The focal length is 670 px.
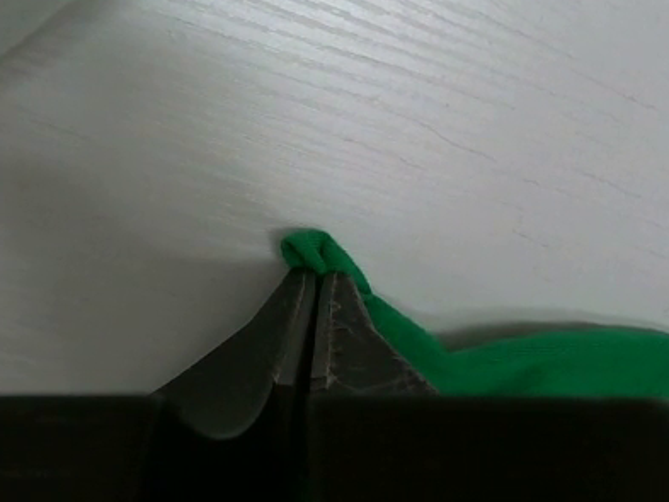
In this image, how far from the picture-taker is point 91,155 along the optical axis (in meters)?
0.133

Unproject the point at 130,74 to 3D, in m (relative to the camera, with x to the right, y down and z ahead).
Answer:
(-0.040, -0.035, 0.130)

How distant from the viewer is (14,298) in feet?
0.454

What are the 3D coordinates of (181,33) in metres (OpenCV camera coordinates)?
(-0.030, -0.043, 0.130)

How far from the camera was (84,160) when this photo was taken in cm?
13.3

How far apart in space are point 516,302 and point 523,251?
0.014m

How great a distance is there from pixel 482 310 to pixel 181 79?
0.299ft

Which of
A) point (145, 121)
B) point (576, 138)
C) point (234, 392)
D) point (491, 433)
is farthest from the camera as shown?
point (576, 138)

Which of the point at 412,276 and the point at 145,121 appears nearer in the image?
the point at 145,121

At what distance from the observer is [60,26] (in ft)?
0.406

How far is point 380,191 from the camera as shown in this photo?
0.151m

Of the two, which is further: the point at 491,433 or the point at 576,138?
the point at 576,138

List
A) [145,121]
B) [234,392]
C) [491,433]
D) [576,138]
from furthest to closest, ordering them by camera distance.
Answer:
[576,138], [145,121], [234,392], [491,433]

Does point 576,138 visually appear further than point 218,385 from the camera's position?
Yes

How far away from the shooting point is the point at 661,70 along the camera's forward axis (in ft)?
0.525

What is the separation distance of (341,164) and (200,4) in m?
0.044

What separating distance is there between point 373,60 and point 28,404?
120 millimetres

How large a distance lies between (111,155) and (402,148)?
0.062 metres

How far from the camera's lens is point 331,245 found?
0.150 m

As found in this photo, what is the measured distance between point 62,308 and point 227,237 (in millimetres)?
37

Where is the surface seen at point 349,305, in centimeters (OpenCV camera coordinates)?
(0.3, 0.9, 11.9)

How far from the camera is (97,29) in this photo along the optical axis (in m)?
0.126

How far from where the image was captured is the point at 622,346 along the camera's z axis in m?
0.179
